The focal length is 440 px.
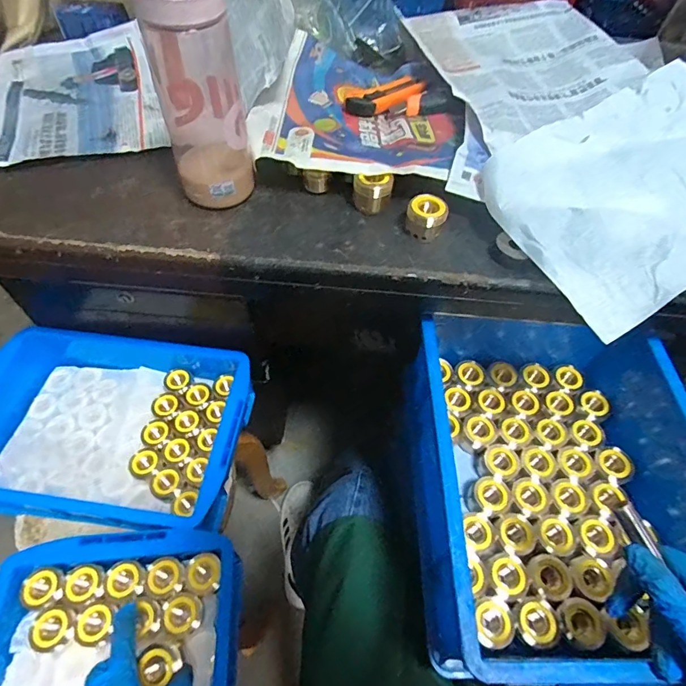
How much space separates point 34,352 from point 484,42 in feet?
2.50

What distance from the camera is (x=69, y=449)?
1.961ft

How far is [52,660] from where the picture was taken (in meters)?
0.45

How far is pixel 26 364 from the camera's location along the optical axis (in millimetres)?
623

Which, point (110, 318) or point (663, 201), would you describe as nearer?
point (663, 201)

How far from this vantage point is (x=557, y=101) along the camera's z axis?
0.53 metres

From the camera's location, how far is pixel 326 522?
0.55m

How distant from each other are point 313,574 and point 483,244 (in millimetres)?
410

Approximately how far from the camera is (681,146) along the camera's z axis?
43.3cm

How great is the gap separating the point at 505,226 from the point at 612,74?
0.29m

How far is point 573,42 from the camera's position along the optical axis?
57.7 cm

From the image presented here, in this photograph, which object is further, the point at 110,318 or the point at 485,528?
the point at 110,318

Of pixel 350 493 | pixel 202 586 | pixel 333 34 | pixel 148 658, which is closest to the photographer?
pixel 148 658

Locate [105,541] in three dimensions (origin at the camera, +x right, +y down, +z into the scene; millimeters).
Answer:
(-261, 218, 478)

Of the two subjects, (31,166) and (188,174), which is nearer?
(188,174)

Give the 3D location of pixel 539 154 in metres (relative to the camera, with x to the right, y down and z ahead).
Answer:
(0.199, -0.191, 0.442)

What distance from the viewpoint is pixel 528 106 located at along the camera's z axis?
0.52m

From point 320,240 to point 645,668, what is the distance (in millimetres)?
427

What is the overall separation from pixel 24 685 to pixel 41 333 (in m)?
0.42

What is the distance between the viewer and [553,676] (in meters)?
0.30

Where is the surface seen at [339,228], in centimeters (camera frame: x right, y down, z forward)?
(-0.3, -11.7, 44.8)

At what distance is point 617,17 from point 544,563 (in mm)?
778

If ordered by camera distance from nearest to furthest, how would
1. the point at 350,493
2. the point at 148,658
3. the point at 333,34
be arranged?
the point at 148,658, the point at 350,493, the point at 333,34
